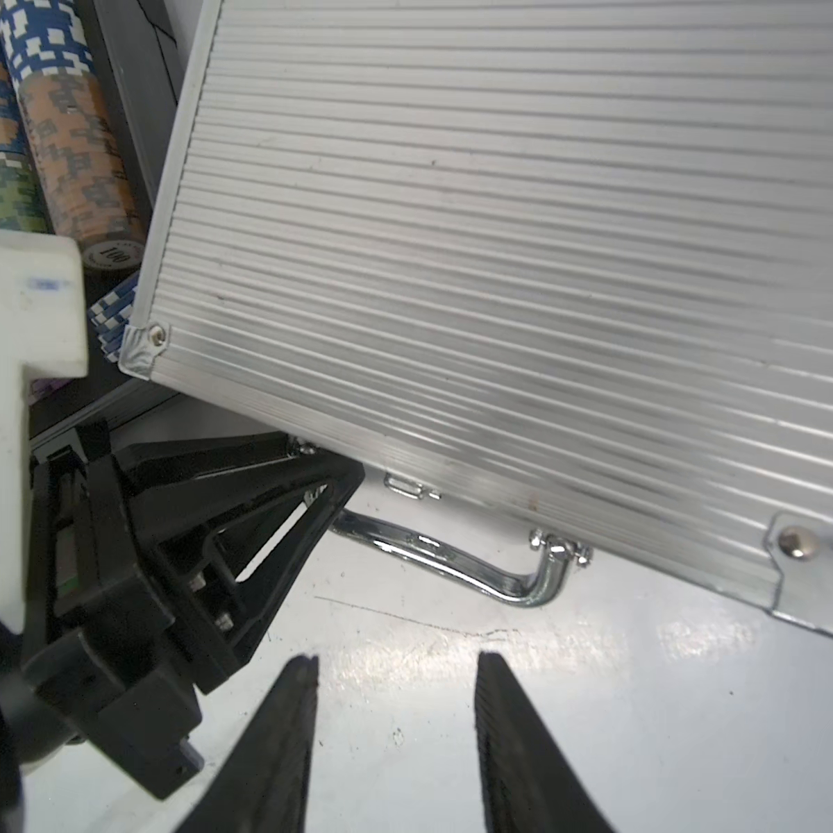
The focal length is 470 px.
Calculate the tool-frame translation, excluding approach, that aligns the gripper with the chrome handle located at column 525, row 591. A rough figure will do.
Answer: right: 52 mm, down: 61 mm
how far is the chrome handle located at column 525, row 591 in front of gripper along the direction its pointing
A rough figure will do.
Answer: approximately 81 mm
